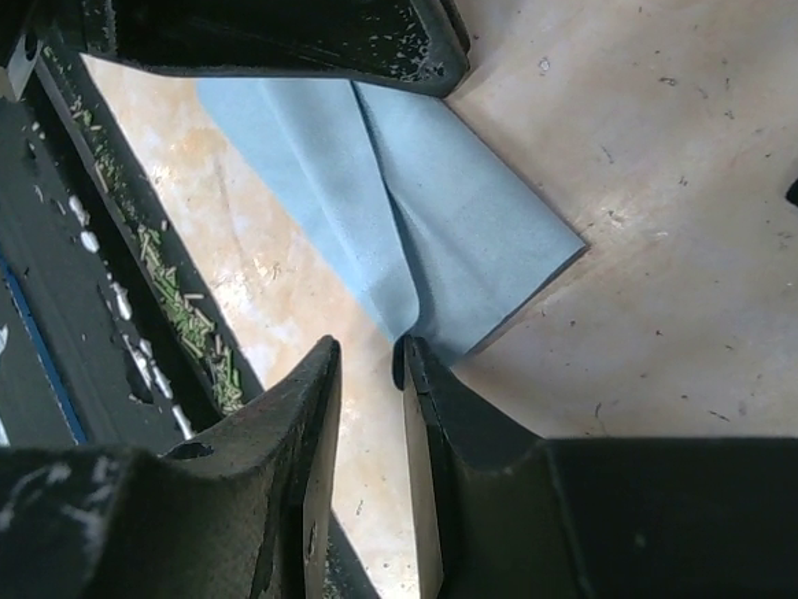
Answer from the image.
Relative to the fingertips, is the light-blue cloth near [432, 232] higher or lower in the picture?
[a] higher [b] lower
a
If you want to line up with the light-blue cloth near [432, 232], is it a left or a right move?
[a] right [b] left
a
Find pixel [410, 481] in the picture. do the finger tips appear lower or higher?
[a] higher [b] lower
a
